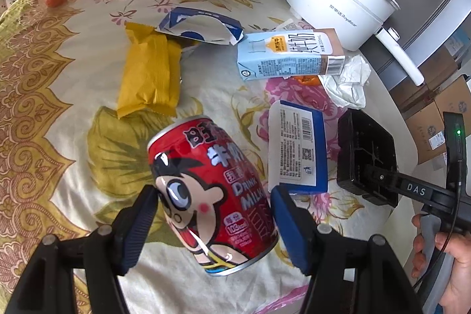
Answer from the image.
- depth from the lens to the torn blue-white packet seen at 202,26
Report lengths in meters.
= 0.208
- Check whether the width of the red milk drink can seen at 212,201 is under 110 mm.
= yep
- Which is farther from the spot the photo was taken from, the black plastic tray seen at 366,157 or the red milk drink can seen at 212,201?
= black plastic tray
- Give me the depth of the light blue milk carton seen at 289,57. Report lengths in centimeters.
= 18.9
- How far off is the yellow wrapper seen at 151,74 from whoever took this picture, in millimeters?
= 176
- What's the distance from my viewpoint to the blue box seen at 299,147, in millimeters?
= 183
